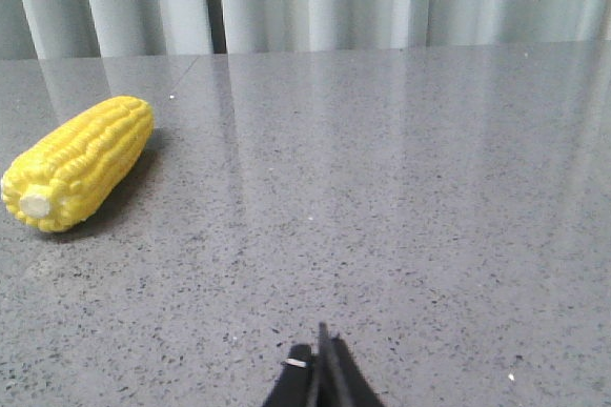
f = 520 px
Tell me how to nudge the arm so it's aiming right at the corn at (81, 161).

13.1 cm left; 1.0 cm up

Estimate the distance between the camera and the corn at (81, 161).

28.8 cm

